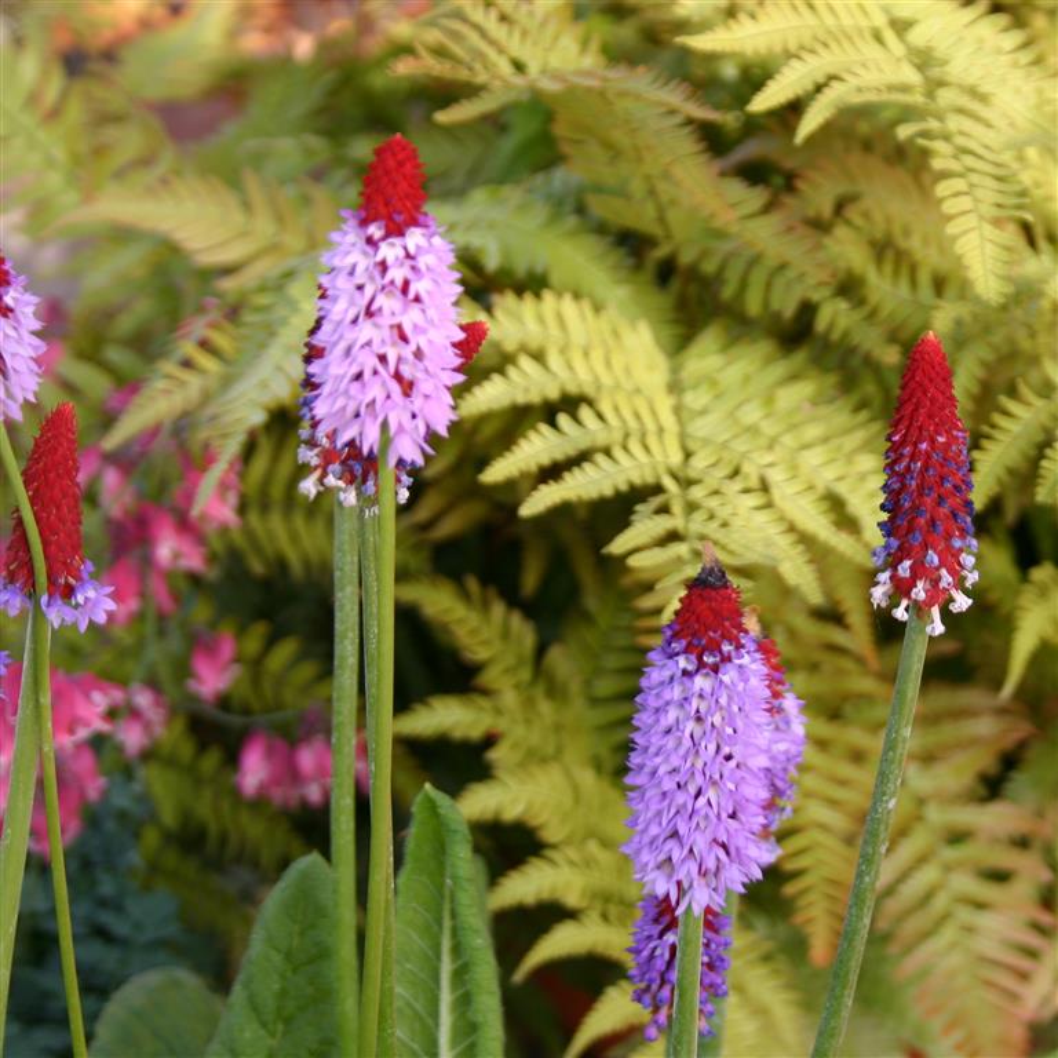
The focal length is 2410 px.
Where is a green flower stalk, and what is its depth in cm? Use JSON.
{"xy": [918, 586], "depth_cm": 52.2}
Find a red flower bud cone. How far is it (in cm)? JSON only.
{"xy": [394, 186], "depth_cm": 50.0}
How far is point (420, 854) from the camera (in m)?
0.649
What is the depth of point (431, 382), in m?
0.502
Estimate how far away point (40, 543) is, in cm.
52.3
